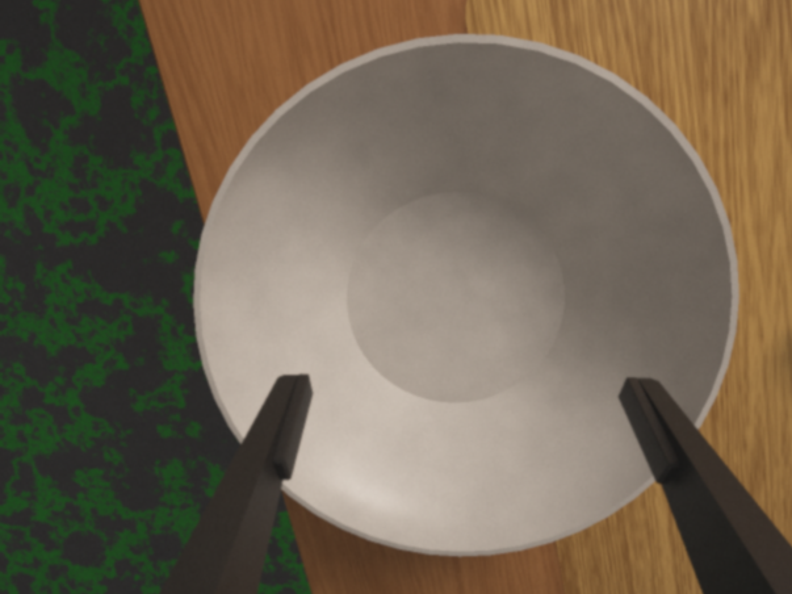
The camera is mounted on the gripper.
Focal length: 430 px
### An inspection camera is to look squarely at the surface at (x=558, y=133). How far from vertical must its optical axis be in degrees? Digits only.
41

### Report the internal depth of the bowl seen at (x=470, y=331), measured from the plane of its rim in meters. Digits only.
0.04

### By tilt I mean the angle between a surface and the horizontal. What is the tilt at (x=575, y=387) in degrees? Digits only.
33

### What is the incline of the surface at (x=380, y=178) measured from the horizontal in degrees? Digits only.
32

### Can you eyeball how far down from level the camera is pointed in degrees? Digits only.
75

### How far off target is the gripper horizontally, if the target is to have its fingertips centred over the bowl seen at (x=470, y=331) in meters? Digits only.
0.01

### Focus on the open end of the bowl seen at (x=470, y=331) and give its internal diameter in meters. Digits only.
0.20

